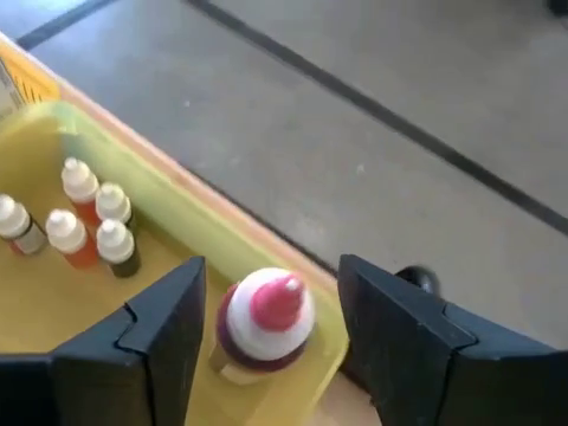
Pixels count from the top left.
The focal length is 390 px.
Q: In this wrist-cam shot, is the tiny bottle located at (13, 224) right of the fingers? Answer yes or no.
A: no
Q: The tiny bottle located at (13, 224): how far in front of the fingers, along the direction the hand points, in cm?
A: 7.9cm or so.
